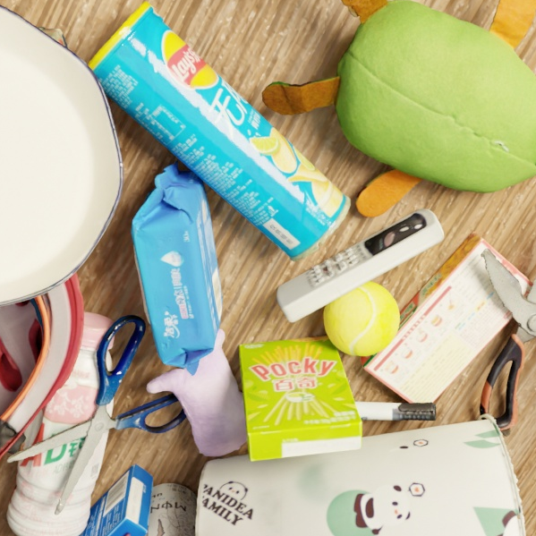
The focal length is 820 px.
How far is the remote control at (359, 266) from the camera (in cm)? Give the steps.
Edges: (280, 307), (438, 220)
Real span across the line of sight ~ 15.1 cm
Span in pixels = sqrt((438 - 280)**2 + (307 - 220)**2) = 180 px
Depth = focal length * real span / span in pixels = 820 * 15.1 / 180 = 68.8 cm
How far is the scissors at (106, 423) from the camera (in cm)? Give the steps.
Edges: (140, 318), (56, 513)
Real span across the line of sight ~ 17.4 cm
Span in pixels = sqrt((140 - 56)**2 + (513 - 318)**2) = 212 px
Depth = focal length * real span / span in pixels = 820 * 17.4 / 212 = 67.3 cm
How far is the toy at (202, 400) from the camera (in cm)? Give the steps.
Edges: (176, 368), (237, 450)
Real span across the line of sight ~ 9.0 cm
Span in pixels = sqrt((237 - 176)**2 + (450 - 368)**2) = 102 px
Depth = focal length * real span / span in pixels = 820 * 9.0 / 102 = 72.4 cm
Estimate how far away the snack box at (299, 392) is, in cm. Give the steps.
Edges: (295, 340), (307, 455)
Real span across the line of sight ~ 9.4 cm
Span in pixels = sqrt((307 - 295)**2 + (455 - 340)**2) = 116 px
Depth = focal length * real span / span in pixels = 820 * 9.4 / 116 = 66.4 cm
